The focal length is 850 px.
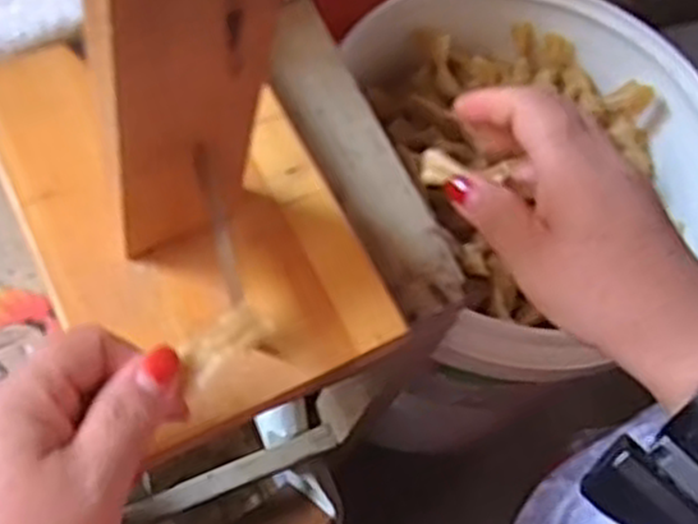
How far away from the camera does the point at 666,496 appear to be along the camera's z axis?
1.157 ft

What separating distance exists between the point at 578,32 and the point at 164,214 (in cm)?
45.1

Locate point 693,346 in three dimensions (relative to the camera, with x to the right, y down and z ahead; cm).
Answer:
(12.5, 3.1, 32.7)

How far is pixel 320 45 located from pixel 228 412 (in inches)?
8.75

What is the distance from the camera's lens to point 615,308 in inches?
13.14

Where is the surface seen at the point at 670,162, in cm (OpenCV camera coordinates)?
(24.3, -7.5, 67.8)

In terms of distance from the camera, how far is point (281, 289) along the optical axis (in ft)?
1.269

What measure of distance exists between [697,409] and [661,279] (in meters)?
0.049

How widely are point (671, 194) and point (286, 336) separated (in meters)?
0.417

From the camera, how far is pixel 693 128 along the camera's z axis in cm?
65.2

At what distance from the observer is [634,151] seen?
26.90 inches

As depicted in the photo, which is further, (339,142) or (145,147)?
(339,142)

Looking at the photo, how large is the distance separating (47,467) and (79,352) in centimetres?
4.7

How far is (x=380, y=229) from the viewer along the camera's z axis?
0.439 meters

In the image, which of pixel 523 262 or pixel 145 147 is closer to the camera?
pixel 145 147

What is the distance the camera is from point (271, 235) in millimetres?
397

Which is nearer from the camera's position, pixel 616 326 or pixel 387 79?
pixel 616 326

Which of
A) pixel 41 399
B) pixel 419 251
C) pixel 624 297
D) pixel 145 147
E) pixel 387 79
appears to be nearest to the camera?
pixel 41 399

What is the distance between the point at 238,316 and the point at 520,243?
0.123 metres

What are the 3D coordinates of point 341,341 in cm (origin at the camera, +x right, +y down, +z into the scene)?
(-0.4, 3.6, 38.2)

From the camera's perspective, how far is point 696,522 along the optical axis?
350mm

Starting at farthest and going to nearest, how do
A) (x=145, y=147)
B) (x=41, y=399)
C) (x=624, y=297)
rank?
(x=624, y=297) → (x=145, y=147) → (x=41, y=399)

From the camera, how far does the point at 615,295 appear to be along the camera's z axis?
1.093ft
